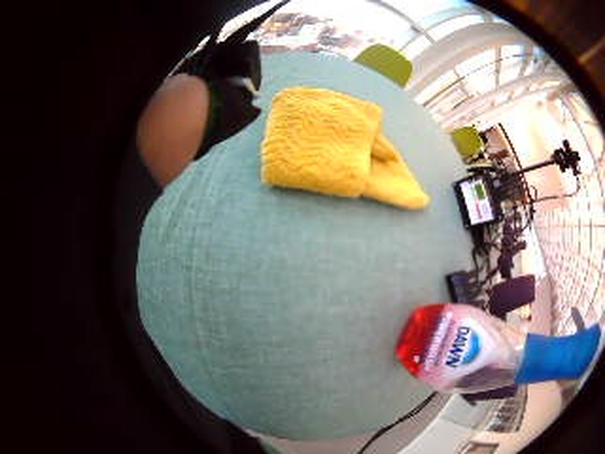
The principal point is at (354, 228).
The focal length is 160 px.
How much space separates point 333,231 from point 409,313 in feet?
0.490

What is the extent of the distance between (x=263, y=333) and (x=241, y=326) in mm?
22

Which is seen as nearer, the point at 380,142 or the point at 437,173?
the point at 380,142

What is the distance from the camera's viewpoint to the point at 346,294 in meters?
0.151

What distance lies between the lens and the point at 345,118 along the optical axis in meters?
0.143

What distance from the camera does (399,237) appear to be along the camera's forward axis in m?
0.207

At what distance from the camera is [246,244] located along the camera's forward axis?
0.115 m

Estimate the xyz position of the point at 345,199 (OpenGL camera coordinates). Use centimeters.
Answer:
(-1.1, 3.4, -18.0)

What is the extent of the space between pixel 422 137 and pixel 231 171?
0.420m

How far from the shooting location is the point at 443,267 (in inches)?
9.24

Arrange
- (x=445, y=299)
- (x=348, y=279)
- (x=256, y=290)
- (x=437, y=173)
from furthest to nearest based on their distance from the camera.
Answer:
1. (x=437, y=173)
2. (x=445, y=299)
3. (x=348, y=279)
4. (x=256, y=290)

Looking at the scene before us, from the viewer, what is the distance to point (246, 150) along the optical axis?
12.9 centimetres

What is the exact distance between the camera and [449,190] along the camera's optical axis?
318mm

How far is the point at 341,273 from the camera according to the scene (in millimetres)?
155

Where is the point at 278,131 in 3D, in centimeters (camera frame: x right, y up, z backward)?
(-7.4, 9.5, -11.9)

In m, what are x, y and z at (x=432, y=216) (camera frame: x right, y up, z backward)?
(0.137, 0.022, -0.253)

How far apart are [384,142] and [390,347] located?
266mm

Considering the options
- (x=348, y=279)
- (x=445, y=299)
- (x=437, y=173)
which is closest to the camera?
(x=348, y=279)

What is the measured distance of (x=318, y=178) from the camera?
0.444ft

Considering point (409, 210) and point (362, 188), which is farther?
point (409, 210)

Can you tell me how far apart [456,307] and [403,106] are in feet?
1.665

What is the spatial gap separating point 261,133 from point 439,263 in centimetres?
32.2

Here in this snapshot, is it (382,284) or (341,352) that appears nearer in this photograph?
(341,352)
